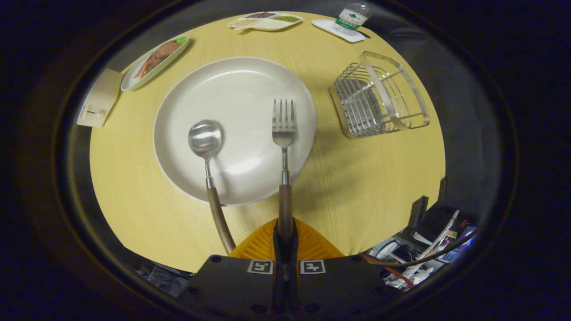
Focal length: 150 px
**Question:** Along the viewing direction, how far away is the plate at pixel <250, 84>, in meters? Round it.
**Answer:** 0.16

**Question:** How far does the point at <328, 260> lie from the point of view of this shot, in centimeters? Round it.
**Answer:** 6

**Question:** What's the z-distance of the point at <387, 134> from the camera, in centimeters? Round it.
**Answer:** 21

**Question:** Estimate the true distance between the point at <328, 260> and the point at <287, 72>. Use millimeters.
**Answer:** 210

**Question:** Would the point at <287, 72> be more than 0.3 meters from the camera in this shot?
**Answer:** no

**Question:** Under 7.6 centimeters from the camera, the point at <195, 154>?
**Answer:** no

